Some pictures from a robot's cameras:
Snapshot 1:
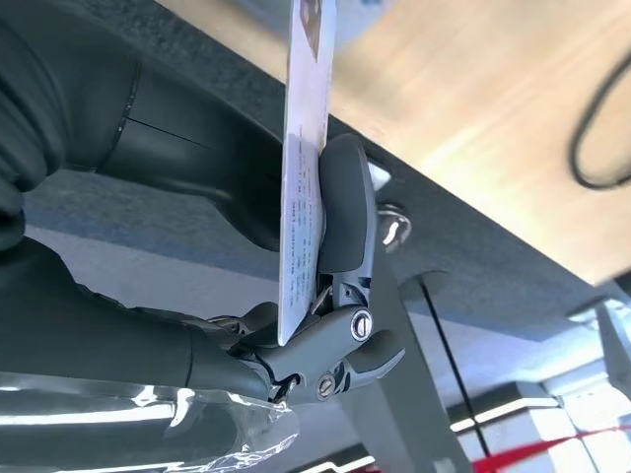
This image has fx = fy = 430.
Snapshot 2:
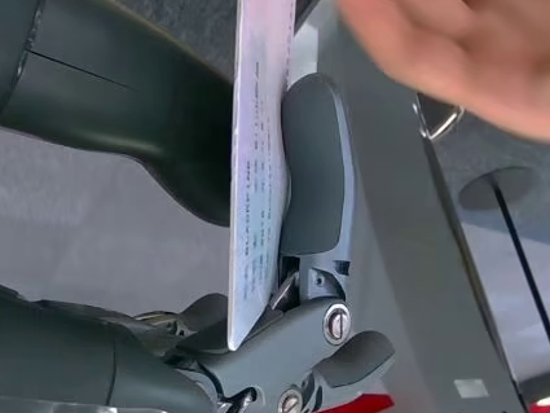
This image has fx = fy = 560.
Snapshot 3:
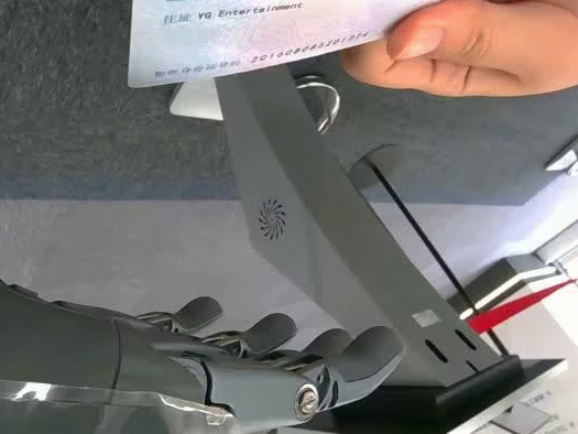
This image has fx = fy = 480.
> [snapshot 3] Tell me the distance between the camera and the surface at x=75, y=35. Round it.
105 cm.
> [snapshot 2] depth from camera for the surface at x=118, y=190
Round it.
178 cm.
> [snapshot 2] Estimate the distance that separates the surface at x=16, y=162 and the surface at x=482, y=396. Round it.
136 cm.
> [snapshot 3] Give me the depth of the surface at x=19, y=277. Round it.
160 cm.
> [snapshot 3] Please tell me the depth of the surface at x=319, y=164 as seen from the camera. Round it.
114 cm.
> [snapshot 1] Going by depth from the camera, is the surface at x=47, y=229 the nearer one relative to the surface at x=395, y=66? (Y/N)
N.
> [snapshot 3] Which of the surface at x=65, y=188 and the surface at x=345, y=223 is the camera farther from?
The surface at x=65, y=188.
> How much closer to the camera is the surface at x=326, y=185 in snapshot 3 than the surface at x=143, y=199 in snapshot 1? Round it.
17 cm.
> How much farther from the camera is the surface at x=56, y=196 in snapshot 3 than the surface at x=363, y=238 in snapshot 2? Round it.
39 cm.
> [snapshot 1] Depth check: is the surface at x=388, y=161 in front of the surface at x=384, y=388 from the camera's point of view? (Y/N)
N.
